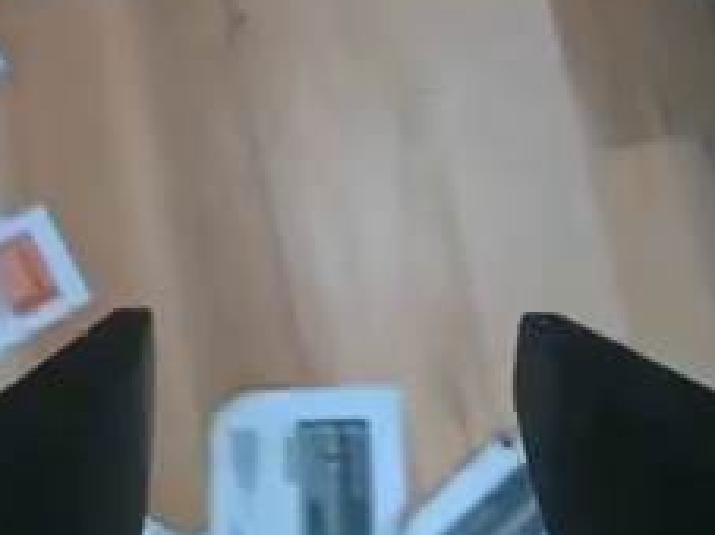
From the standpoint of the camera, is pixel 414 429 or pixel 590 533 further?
pixel 414 429

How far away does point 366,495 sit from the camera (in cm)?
30.3

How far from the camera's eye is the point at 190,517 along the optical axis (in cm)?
29.6

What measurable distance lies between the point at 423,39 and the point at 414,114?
2.3cm

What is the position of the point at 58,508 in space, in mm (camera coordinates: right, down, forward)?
(-21, 17, 71)

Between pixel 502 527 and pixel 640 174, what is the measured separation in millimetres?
113

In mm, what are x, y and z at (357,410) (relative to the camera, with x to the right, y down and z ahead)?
(-1, 41, 304)

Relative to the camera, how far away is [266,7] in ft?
0.990

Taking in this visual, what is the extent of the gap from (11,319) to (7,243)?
0.022m

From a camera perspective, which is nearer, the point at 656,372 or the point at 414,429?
the point at 656,372

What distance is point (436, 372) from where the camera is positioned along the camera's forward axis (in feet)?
1.016

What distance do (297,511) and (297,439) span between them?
0.066 feet

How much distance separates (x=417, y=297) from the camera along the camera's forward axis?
30.9 centimetres

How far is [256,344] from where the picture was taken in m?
0.300

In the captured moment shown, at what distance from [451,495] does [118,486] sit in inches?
9.08

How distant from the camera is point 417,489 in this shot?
1.011 feet

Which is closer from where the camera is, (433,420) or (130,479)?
(130,479)

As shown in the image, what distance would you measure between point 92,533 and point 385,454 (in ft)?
0.752

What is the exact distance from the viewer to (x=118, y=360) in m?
0.091

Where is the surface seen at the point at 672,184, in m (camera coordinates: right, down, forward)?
(0.095, -0.026, 0.323)

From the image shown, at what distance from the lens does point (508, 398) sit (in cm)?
31.4
